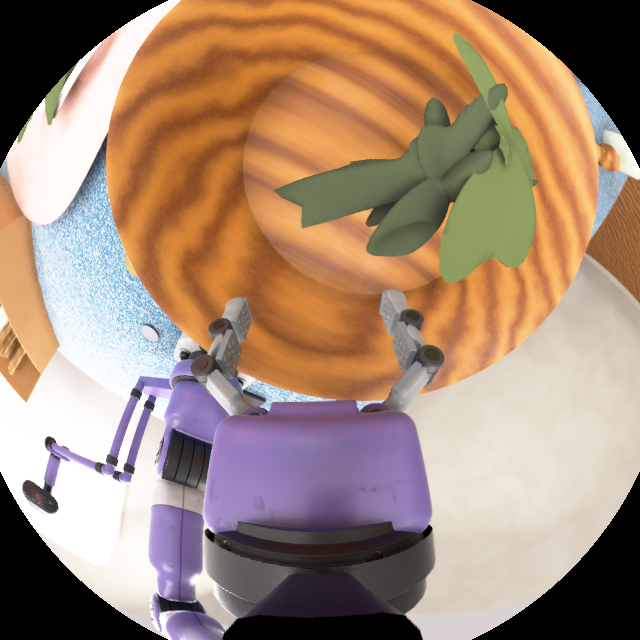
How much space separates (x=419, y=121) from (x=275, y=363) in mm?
287

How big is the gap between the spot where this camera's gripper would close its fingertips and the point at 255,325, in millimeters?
95

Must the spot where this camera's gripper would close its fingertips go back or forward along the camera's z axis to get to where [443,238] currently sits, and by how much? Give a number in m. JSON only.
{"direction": "back", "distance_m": 0.020}

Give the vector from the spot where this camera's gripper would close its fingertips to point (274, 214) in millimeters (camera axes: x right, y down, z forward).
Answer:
(-45, -100, 71)

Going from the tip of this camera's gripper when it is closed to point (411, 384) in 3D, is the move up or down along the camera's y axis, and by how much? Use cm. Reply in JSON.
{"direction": "down", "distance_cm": 3.5}

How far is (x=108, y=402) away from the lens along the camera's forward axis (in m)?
0.672

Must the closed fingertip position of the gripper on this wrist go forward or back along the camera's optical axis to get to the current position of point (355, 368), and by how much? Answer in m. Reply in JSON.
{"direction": "forward", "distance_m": 0.103}

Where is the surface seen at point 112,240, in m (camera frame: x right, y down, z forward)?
(-0.320, -0.123, 0.201)

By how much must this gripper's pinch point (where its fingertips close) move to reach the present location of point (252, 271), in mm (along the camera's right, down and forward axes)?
(-66, -39, 76)

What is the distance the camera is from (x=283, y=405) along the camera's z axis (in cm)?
6.3

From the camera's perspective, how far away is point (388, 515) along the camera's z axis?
3.3cm

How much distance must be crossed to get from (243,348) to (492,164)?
0.804 feet

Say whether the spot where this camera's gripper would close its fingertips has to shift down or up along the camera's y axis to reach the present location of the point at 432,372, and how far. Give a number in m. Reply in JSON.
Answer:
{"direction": "down", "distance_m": 0.033}

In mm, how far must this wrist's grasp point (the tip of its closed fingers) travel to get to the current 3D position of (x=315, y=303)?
118

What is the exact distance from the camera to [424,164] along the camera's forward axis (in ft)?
0.328

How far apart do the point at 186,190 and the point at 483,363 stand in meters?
0.346

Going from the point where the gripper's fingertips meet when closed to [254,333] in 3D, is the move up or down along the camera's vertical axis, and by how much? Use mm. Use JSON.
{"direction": "down", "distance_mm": 23}

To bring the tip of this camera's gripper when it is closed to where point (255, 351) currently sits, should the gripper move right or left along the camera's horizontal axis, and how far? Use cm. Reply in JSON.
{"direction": "left", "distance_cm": 5.7}

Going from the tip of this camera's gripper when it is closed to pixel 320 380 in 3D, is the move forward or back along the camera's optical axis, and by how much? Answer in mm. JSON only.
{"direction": "forward", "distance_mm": 85}

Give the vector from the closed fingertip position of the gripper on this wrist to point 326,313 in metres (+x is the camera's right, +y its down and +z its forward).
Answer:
(0.011, 0.002, 0.120)
